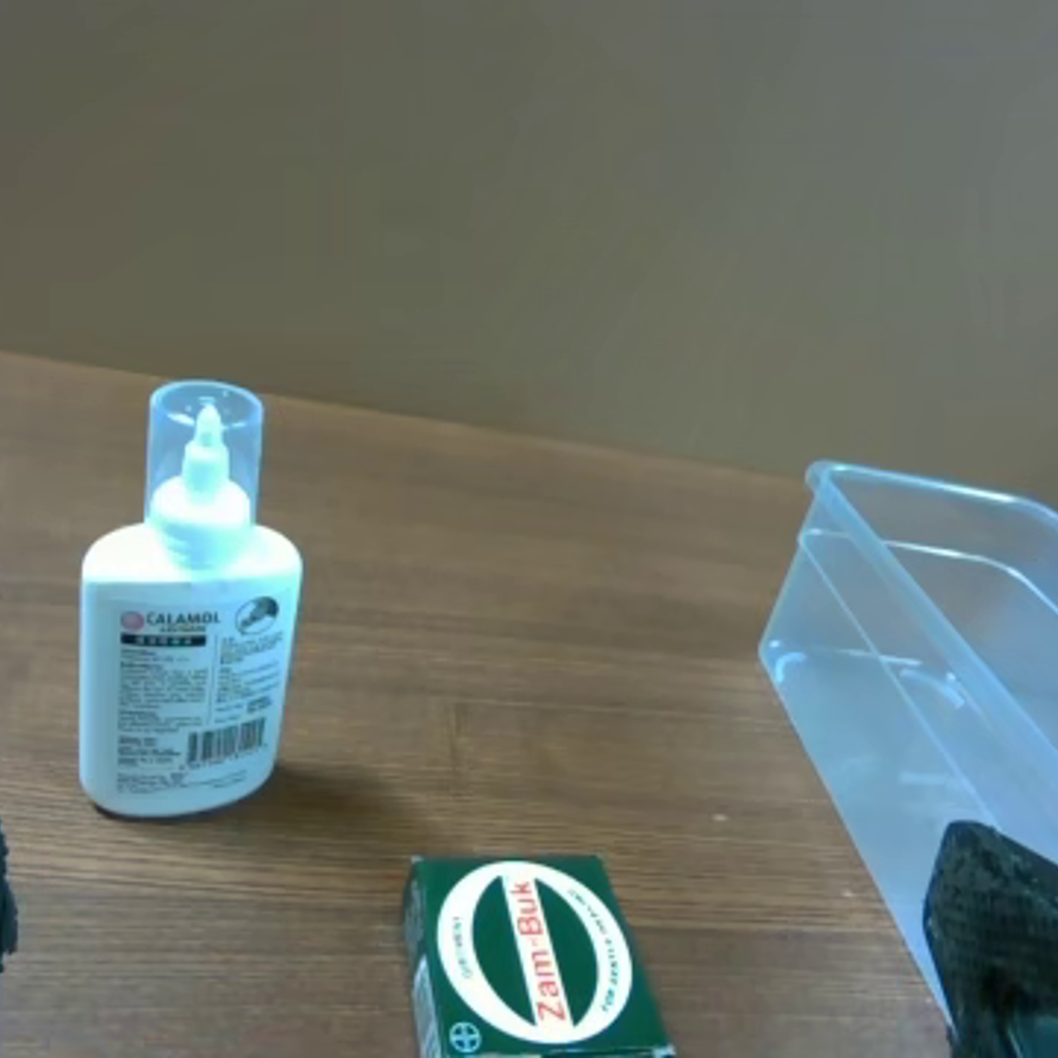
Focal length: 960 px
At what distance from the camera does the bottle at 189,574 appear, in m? About 0.26 meters from the camera.
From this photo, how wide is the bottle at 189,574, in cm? About 6 centimeters, judging by the image.
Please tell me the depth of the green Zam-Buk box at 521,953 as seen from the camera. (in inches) That's 10 inches.
